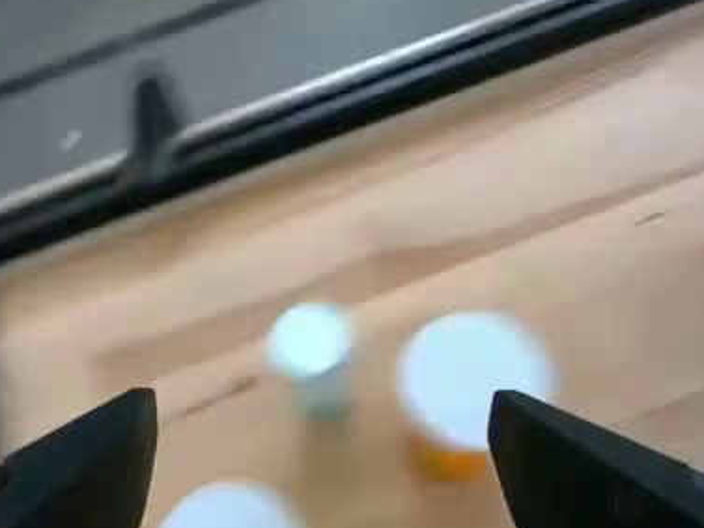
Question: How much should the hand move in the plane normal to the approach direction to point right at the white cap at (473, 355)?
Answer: Right by 5.1 centimetres; down by 2.2 centimetres

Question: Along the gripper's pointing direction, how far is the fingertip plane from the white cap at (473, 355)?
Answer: About 8.0 centimetres

